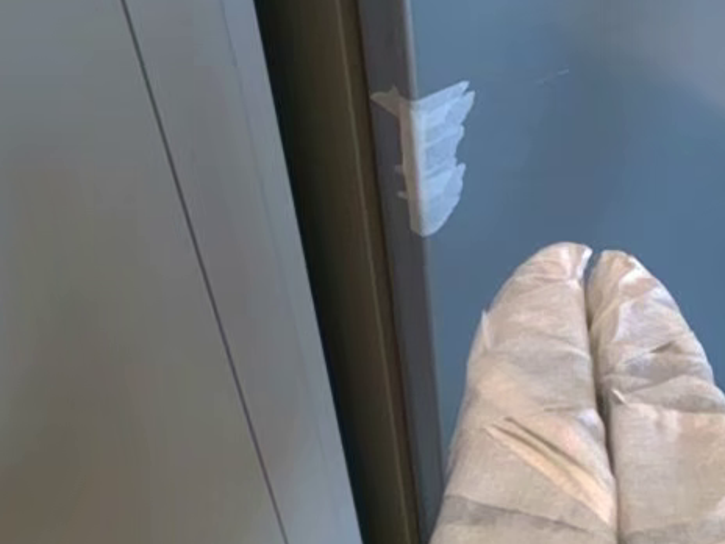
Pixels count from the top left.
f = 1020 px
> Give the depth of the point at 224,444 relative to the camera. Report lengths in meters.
0.692
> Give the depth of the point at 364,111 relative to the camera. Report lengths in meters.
0.558
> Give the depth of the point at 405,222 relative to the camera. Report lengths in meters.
0.588
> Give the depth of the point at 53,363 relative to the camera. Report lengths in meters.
0.560
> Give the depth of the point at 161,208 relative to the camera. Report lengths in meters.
0.551
